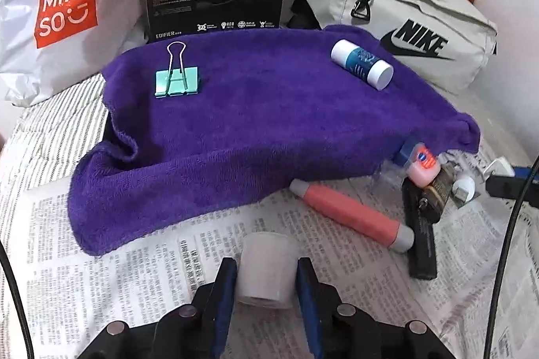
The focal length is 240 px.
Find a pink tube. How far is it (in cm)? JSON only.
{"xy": [351, 215], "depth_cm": 14.0}
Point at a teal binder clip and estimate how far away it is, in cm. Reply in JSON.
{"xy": [177, 81], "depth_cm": 19.6}
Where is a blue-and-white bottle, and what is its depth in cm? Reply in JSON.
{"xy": [361, 64], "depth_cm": 23.2}
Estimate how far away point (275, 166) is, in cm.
13.4
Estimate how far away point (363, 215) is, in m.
0.140
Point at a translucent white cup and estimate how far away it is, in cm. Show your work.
Pixel: (267, 268)
Endpoints: (238, 264), (296, 275)
Size in the image = √((296 - 238)² + (275 - 264)²) = 59 px
True size ≈ 2.6 cm
Distance = focal length × true size / size in the image = 240 × 2.6 / 59 = 10.6 cm
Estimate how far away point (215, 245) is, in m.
0.135
